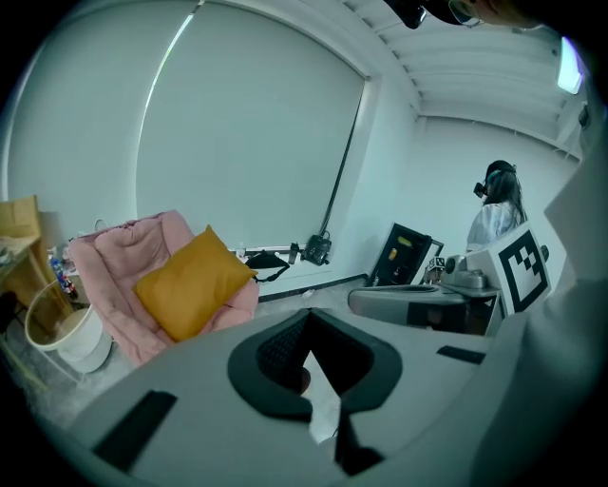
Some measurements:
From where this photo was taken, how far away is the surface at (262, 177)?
In camera coordinates, the surface at (262, 177) has a depth of 1.08 meters.
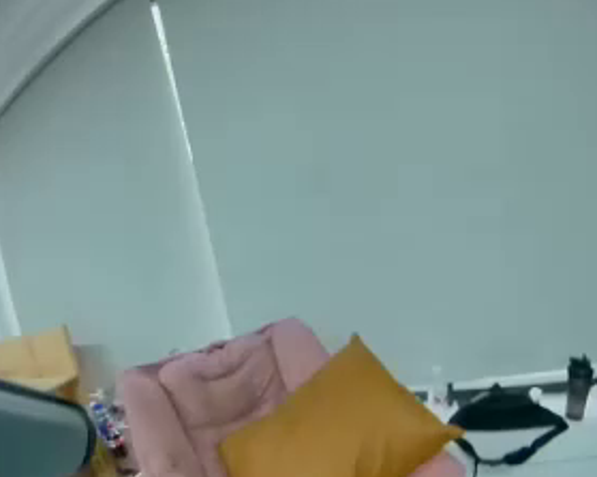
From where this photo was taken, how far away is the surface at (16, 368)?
In camera coordinates, the surface at (16, 368) has a depth of 1.47 meters.
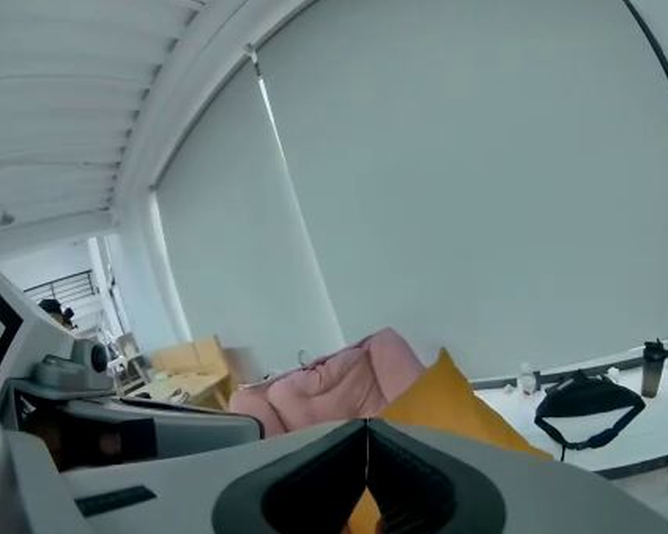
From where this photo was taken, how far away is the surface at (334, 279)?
In camera coordinates, the surface at (334, 279) has a depth of 1.14 meters.
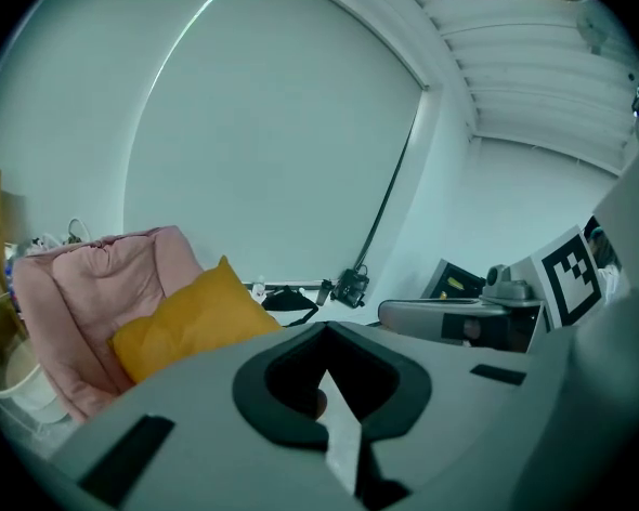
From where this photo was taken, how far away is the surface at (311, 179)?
In camera coordinates, the surface at (311, 179) has a depth of 0.96 meters.
